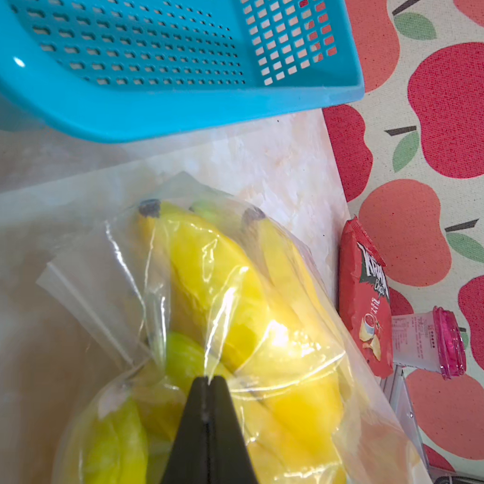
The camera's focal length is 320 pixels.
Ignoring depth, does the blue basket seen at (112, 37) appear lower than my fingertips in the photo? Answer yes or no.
No.

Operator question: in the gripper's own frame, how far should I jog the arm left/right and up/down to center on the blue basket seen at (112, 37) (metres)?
Left: 0.066 metres / up: 0.090 metres.

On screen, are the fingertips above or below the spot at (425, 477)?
Above.

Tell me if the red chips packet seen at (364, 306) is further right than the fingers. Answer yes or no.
Yes.

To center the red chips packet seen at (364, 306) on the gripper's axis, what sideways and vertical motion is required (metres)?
Right: 0.217 metres / down: 0.222 metres.

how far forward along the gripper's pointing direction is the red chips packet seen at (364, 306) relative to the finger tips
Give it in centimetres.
27.5 centimetres.

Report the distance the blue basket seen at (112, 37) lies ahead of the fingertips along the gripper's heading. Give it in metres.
0.182 metres.

